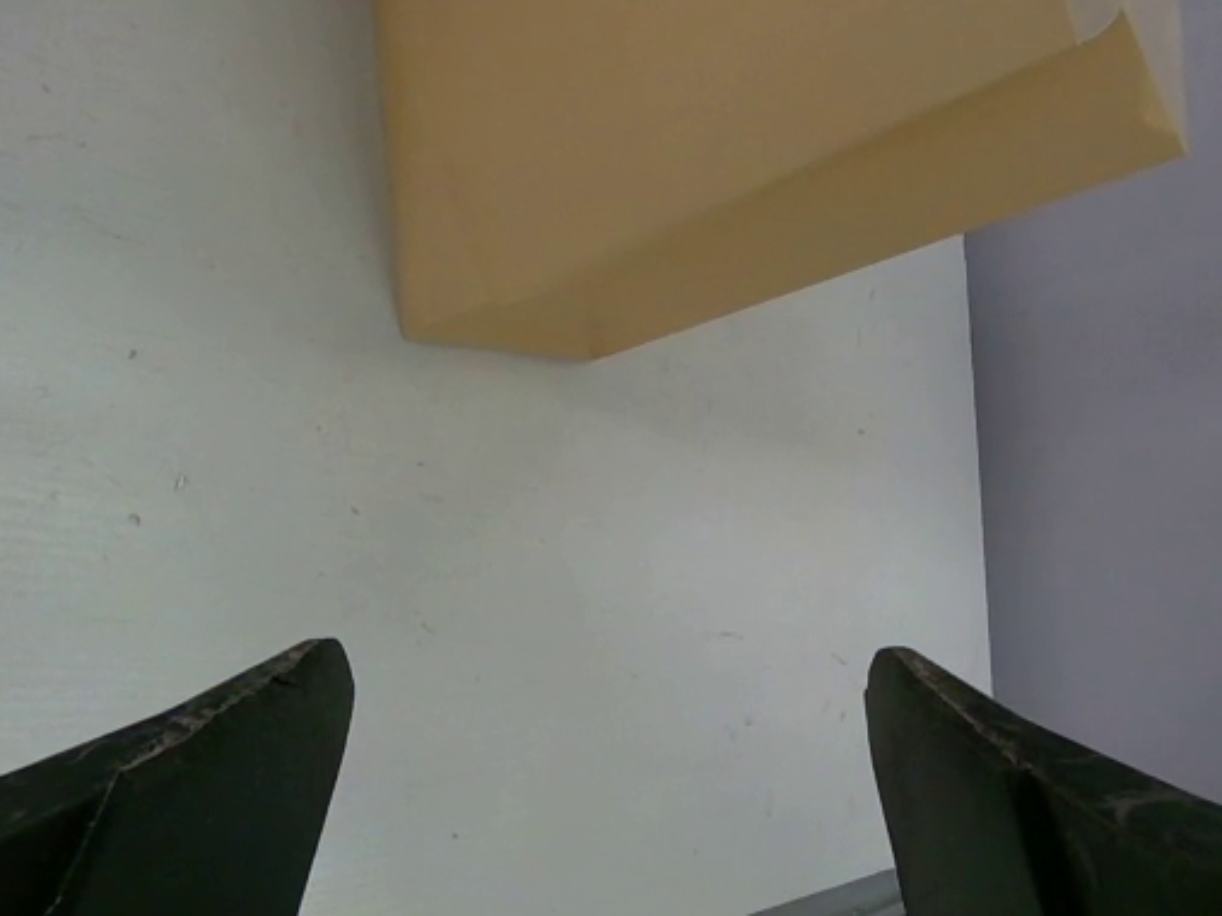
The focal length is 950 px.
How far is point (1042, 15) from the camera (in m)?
0.208
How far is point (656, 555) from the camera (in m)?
0.495
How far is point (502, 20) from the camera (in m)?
0.325
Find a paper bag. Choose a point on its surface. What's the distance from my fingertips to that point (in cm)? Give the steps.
Where the fingertips would meet: pixel (603, 665), depth ≈ 14.9 cm
Paper bag: pixel (637, 153), depth ≈ 28.7 cm
Forward = object depth - fingertip depth = 28.7 - 14.9 = 13.8 cm
Right of the fingertips ≈ 0.5 cm
Down from the fingertips ≈ -14.0 cm
Straight-line distance = sqrt(forward^2 + right^2 + down^2) = sqrt(13.8^2 + 0.5^2 + (-14.0)^2) = 19.7 cm
